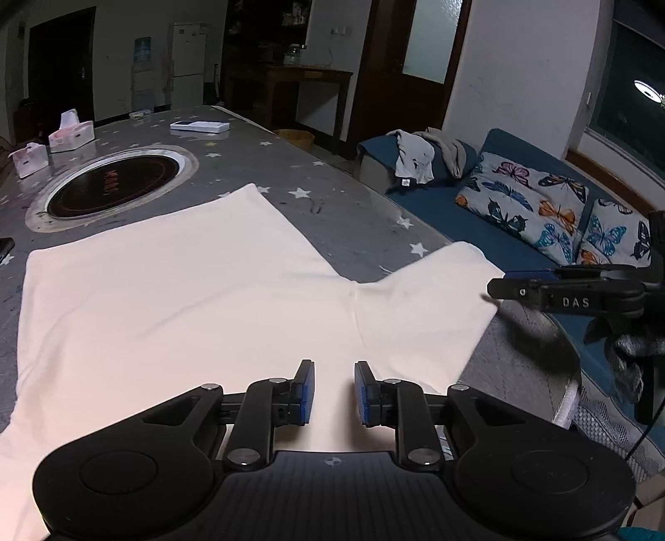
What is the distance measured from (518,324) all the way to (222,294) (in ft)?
0.877

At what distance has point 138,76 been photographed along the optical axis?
293.0cm

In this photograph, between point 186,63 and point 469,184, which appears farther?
point 186,63

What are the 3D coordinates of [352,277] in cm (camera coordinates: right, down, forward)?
(1.5, -1.3, 27.5)

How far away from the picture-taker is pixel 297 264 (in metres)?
0.264

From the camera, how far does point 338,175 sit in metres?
0.454

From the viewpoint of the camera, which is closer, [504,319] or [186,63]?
[504,319]

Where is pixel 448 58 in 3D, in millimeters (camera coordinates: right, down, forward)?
(826, -1702, 1662)

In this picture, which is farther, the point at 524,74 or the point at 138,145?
the point at 524,74

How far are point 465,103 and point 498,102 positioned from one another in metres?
0.230

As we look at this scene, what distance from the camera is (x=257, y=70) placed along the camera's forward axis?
69.29 inches

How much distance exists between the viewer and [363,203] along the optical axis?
1.276ft

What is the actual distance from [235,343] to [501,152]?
1.683 m

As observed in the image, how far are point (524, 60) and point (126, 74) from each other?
4729mm

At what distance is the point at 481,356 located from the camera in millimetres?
225

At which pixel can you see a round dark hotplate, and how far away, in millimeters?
(112, 187), 365 millimeters

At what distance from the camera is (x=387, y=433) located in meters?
0.163

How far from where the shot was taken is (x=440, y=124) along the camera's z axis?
5.639 feet
